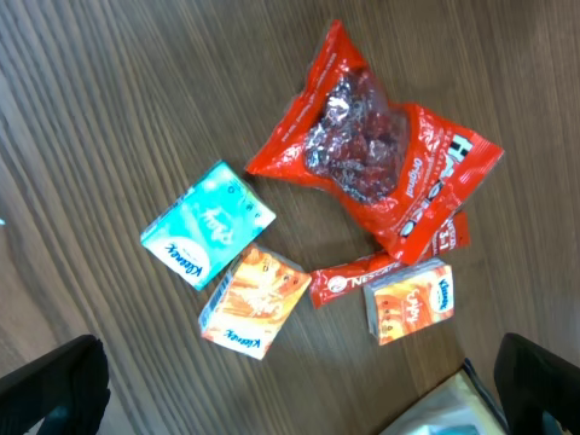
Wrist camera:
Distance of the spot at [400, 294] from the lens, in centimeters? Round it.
32 centimeters
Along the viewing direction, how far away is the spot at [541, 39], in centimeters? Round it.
33 centimeters
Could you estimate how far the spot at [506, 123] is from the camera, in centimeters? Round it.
34 centimeters
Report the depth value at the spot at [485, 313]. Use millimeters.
382 millimeters
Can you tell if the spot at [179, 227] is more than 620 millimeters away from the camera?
no
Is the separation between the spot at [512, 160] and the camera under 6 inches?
no
